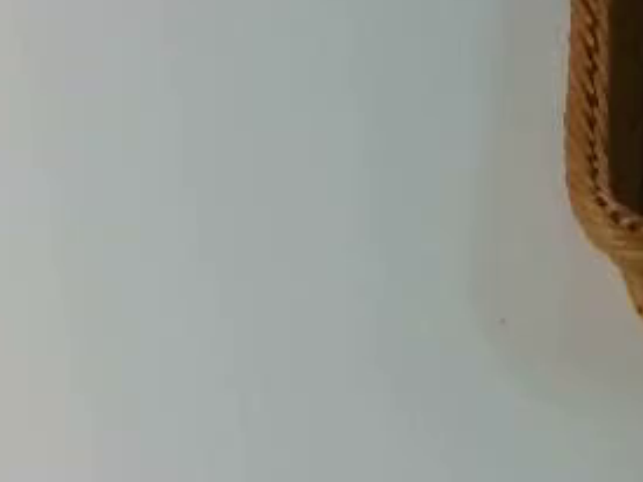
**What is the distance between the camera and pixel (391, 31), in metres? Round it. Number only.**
0.65

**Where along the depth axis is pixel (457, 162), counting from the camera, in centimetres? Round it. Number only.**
59

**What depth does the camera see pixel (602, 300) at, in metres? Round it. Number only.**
0.53

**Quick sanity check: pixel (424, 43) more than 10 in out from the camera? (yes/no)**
Yes

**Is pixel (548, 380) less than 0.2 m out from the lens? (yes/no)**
No

